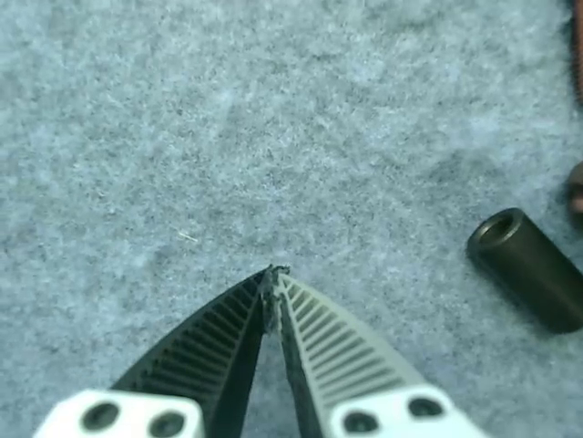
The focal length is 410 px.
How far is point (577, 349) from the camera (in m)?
0.126
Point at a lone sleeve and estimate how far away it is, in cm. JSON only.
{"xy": [528, 269], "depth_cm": 11.0}
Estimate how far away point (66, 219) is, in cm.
13.6
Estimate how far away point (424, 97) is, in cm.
11.9
